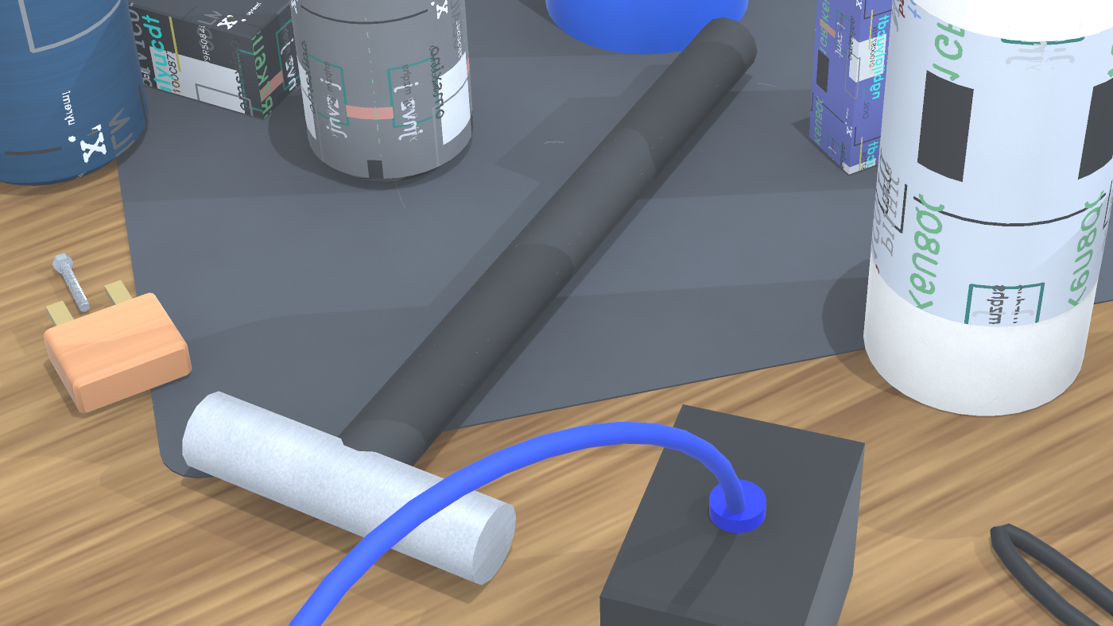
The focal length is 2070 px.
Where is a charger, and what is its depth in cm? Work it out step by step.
Pixel: (115, 349)
Opposite edges: (53, 364), (170, 320)
Size in pixels = √((170 - 53)² + (364 - 320)²) = 125 px
Actual size ≈ 4.3 cm
Depth = focal length · actual size / size in pixels = 2070 · 4.3 / 125 = 71.2 cm
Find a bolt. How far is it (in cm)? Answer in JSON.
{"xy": [72, 283], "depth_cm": 75.8}
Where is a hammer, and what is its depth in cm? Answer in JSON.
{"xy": [467, 343], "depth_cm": 69.6}
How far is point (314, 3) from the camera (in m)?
0.753
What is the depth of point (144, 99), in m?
0.826
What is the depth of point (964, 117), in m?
0.622
